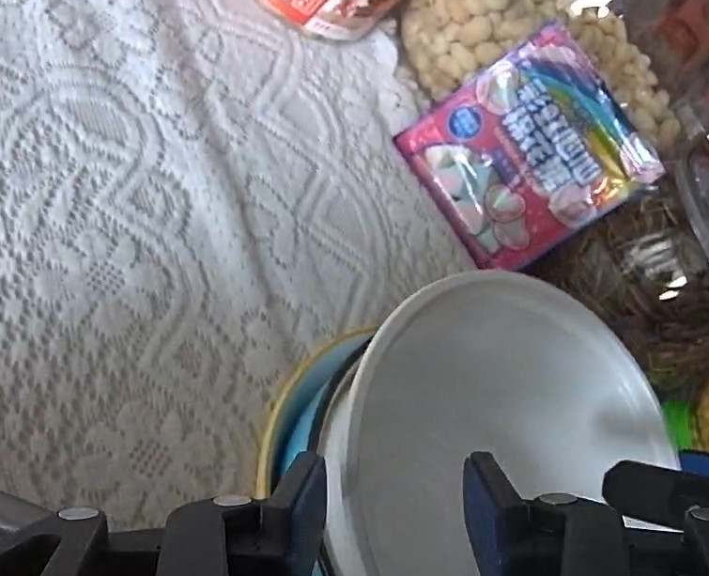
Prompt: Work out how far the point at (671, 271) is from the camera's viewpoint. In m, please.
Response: 0.410

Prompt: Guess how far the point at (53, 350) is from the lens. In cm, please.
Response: 25.6

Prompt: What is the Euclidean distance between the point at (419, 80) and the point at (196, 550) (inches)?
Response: 18.9

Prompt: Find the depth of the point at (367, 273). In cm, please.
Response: 39.1

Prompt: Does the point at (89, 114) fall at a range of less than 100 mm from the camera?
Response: no

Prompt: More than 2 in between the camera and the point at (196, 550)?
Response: yes

